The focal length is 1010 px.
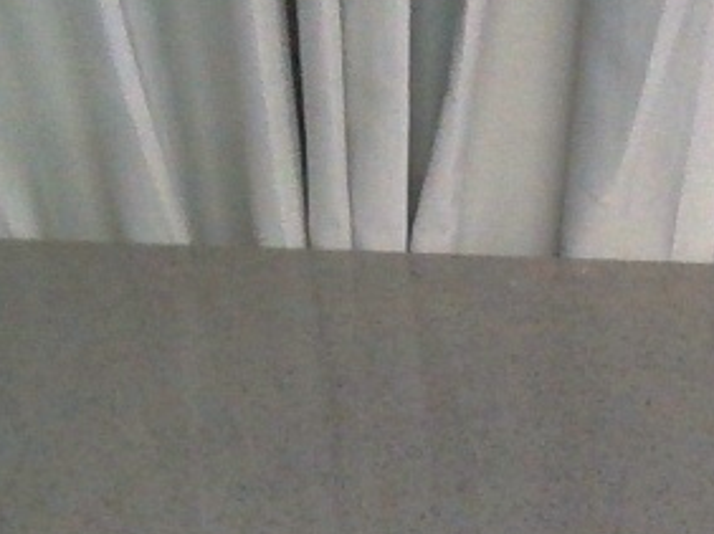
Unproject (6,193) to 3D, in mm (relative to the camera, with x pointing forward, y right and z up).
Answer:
(784, -259, 53)

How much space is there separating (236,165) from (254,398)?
22.4 cm

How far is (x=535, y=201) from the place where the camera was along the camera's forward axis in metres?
0.686

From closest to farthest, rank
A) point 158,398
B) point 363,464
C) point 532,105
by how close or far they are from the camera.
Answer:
point 363,464 → point 158,398 → point 532,105

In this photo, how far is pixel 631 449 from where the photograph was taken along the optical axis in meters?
0.489

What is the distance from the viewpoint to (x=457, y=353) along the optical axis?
58.9 cm

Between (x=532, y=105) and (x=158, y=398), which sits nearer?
(x=158, y=398)

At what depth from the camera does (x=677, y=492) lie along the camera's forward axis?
17.94 inches

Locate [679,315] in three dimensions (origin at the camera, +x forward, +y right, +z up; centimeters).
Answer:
(60.7, 19.9, -2.9)

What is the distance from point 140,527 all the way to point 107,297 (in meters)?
0.249

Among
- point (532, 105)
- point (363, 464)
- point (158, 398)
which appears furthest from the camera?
point (532, 105)

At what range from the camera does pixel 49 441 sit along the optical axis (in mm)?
537

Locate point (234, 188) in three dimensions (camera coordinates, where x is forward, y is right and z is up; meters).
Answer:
(0.741, -0.086, 0.054)

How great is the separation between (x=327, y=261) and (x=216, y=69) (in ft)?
0.484

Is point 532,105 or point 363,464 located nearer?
point 363,464

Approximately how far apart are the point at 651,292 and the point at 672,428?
0.494ft

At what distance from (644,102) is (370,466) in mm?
276

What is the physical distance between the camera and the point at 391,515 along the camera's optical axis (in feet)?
1.511

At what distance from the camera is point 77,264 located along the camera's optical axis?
73.6 centimetres

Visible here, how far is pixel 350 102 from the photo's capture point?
661 millimetres

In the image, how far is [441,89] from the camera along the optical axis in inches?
25.66

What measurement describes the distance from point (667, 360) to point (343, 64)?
10.66 inches
